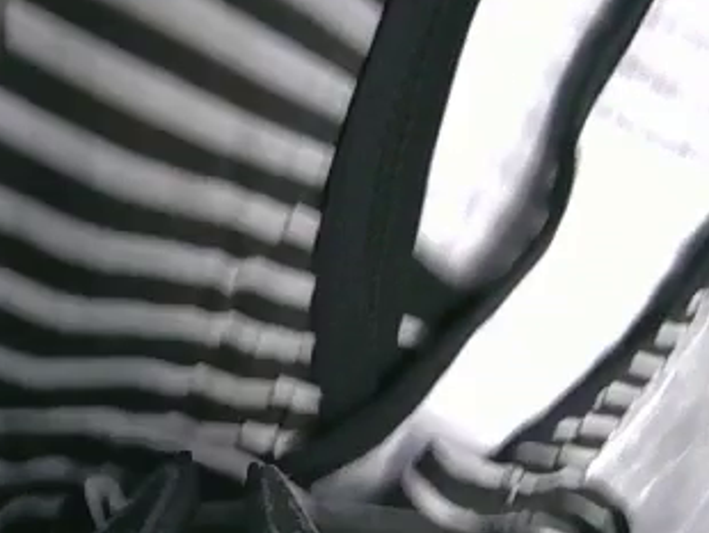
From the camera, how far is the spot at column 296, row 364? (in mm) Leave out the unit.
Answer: 148
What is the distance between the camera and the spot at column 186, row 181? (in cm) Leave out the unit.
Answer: 12.1
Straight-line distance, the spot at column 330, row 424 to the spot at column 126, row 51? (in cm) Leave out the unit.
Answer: 7.6
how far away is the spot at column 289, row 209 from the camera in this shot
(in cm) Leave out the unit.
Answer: 13.5
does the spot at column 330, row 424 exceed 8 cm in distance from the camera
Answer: Yes.
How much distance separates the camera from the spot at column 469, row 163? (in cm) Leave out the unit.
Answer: 15.4
